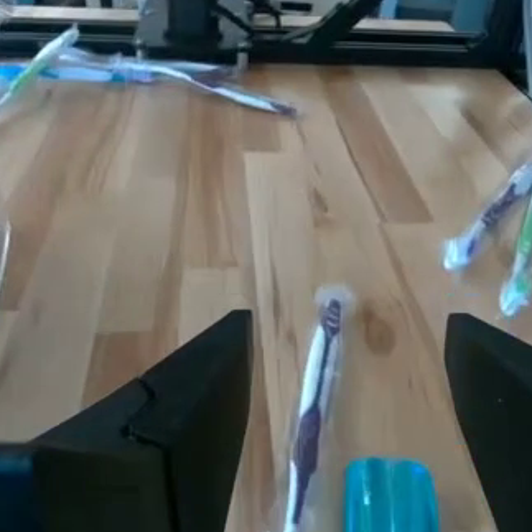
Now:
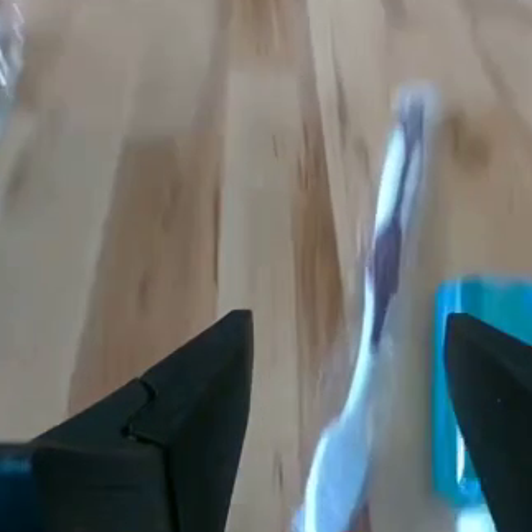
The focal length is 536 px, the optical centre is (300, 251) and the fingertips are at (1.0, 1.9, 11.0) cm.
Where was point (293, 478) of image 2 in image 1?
out of view
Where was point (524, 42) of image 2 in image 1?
[424, 239]
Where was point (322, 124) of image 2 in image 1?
[259, 316]
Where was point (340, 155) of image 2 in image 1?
[274, 344]
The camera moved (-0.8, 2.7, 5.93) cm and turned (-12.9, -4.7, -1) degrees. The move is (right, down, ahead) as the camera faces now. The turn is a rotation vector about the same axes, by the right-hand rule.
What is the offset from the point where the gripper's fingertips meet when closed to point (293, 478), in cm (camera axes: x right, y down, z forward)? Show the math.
Match in image 1: out of view, so can't triangulate
Depth ≈ 14.8 cm
Right of the camera = (x - centre x) × depth / focal length = (293 - 300) × 14.8 / 536 = -0.2 cm
Down from the camera = (y - centre y) × depth / focal length = (478 - 251) × 14.8 / 536 = 6.3 cm
From the fingertips = (right, down, depth) - fingertips = (-0.2, 6.3, 14.8) - (1.0, 1.9, 11.0) = (-1.2, 4.4, 3.8) cm
Between the fingers? no
